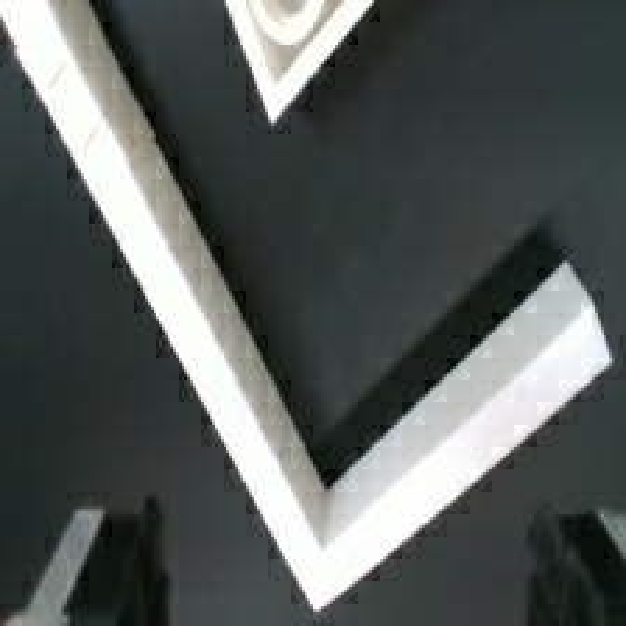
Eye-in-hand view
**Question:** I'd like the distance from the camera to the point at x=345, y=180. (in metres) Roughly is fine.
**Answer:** 0.22

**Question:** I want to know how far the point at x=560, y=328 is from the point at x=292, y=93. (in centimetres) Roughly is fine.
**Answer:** 14

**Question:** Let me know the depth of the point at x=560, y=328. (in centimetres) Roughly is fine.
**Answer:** 20

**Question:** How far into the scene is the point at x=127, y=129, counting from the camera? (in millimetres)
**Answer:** 214

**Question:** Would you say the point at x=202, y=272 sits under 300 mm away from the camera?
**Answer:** Yes

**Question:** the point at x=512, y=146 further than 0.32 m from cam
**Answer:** No

